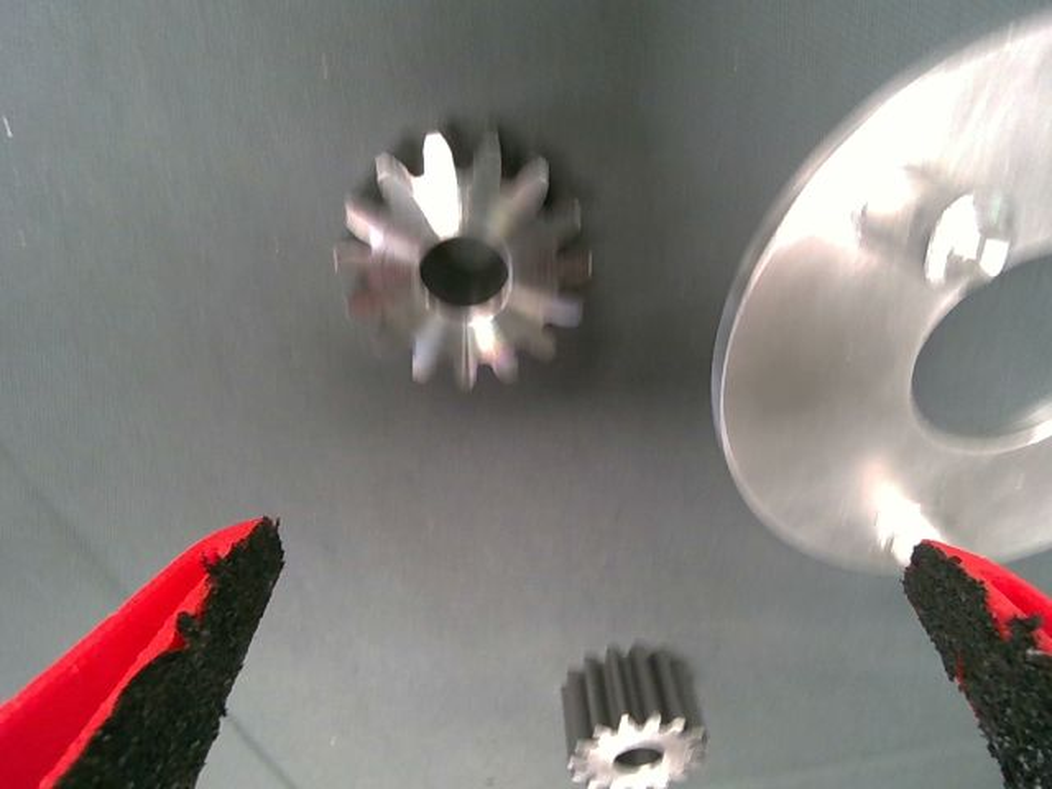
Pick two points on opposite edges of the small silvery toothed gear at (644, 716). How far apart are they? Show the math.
Actual size ~ 3.8 cm
Opposite edges: (566, 725), (697, 711)
Size in the image = sqrt((697 - 566)**2 + (725 - 711)**2) = 132 px
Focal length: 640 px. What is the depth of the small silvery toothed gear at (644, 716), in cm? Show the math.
Depth = focal length * actual size / size in the image = 640 * 3.8 / 132 = 18.4 cm
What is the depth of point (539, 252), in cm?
10.6
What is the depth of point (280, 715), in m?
0.21
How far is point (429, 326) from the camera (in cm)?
11.2
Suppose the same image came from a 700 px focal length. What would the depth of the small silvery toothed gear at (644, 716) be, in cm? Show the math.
Depth = focal length * actual size / size in the image = 700 * 3.8 / 132 = 20.2 cm
